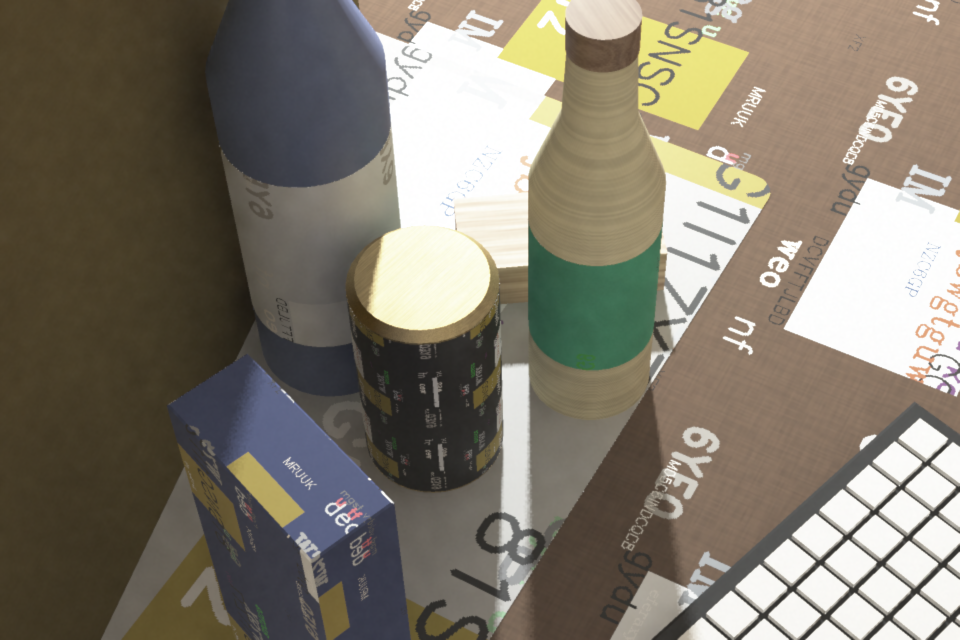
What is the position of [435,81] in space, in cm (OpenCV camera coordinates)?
(-2.6, -13.7, 96.7)

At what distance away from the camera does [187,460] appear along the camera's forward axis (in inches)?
24.72

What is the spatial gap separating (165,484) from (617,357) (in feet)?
0.719

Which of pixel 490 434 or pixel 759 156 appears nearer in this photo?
pixel 490 434

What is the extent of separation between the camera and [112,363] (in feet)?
2.285

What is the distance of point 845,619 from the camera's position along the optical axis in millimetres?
725

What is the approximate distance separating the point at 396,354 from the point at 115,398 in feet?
0.393

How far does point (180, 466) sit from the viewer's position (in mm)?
799

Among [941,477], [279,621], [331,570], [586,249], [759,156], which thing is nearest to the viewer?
[331,570]

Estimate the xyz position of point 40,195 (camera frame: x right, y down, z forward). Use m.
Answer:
(-0.158, -0.045, 0.604)

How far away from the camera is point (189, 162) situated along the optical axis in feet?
2.401

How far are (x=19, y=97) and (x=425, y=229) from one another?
0.210 metres

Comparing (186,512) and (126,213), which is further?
(186,512)

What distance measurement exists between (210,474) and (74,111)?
0.467ft

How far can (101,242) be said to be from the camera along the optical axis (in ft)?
2.171

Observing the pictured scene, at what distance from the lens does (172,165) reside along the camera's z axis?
2.344ft

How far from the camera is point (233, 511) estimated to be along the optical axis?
0.613 metres

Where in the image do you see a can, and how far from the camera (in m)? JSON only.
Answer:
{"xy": [428, 356], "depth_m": 0.705}
